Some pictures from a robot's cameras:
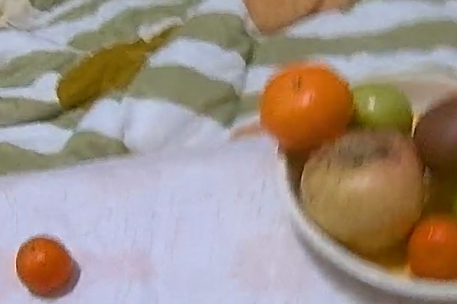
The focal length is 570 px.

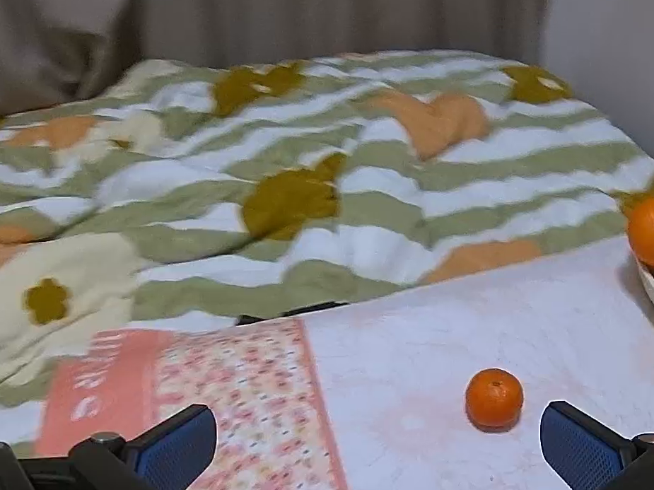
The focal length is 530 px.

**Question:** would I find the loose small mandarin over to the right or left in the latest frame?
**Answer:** Right.

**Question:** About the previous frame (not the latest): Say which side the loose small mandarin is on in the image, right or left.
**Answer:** Left.

